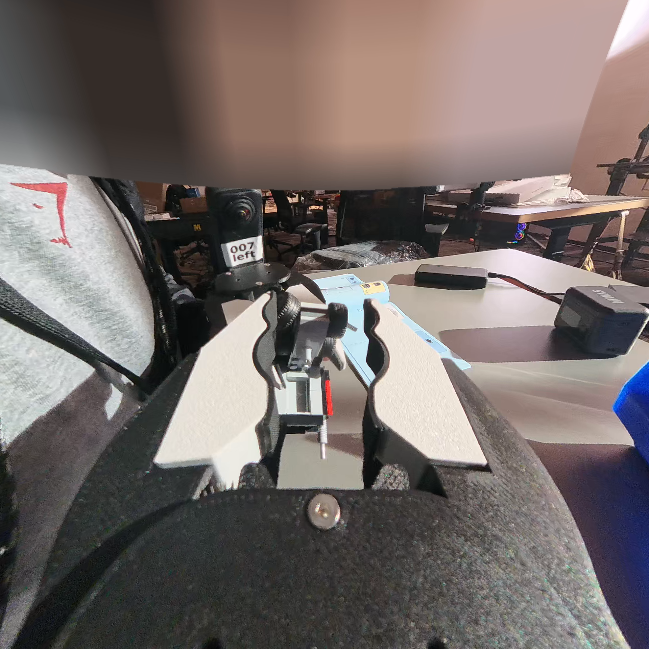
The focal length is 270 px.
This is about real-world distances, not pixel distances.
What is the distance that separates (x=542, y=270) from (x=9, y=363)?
75.5 cm

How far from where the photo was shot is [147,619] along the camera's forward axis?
39 millimetres

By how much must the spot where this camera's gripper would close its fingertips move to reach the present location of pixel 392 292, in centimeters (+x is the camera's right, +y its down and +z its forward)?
(13.1, -4.6, 36.9)

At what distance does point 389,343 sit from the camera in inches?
3.96

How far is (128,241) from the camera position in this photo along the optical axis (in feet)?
0.724

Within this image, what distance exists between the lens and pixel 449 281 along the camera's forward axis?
52.7 cm

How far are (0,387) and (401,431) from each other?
156 millimetres

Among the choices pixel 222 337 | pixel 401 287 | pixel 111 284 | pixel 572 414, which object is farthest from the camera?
pixel 401 287

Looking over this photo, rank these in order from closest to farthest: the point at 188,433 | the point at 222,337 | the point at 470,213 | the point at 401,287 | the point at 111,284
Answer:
the point at 188,433 → the point at 222,337 → the point at 111,284 → the point at 401,287 → the point at 470,213

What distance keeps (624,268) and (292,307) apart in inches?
157.15

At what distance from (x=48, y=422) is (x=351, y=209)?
1.546 metres

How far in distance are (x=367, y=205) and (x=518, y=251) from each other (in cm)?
91.5

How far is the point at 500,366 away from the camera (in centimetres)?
31.5

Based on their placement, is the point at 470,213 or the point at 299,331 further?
the point at 470,213

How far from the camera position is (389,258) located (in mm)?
1091

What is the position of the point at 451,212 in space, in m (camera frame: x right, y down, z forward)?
(0.636, -0.558, 1.361)

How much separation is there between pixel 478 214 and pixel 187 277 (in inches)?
115.49

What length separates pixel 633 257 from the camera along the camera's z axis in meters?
2.729

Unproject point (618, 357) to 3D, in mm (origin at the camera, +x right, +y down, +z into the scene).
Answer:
(341, 39, 316)

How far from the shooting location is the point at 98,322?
16.4 cm

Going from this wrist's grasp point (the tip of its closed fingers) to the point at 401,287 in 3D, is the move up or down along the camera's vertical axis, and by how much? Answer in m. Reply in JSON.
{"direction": "up", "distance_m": 0.059}

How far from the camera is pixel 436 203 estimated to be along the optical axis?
4.981ft

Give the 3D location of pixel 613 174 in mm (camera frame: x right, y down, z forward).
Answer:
(2339, -1215, 2208)

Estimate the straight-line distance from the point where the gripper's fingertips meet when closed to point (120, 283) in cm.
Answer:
14.8

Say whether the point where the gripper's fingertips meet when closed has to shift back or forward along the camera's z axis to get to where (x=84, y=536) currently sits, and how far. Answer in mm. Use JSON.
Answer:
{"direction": "back", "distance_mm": 103}

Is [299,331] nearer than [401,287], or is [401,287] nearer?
[299,331]

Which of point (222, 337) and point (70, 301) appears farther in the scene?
point (70, 301)
